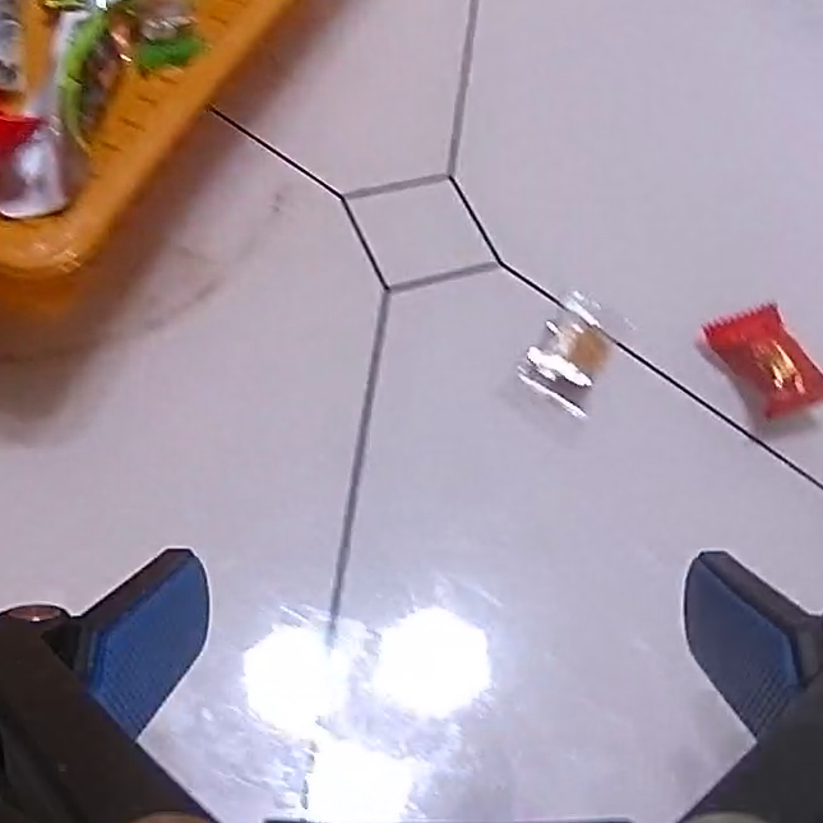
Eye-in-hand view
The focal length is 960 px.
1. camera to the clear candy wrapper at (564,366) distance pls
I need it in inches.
roughly 12.6 inches
